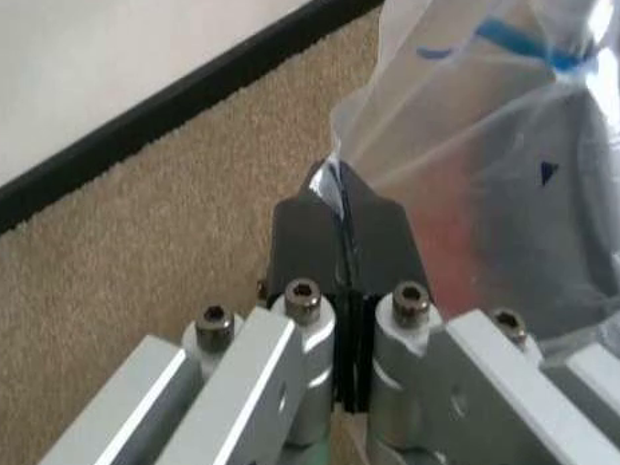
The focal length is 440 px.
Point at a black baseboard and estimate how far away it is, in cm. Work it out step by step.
Pixel: (249, 60)
Opposite edges: (125, 113), (144, 144)
Apparent size = √((144 - 125)² + (144 - 113)²) = 36 px
True size ≈ 3.9 cm
Depth = focal length × true size / apparent size = 440 × 3.9 / 36 = 47.7 cm
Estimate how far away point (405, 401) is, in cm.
9.2
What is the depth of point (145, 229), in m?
0.483
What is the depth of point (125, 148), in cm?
49.7
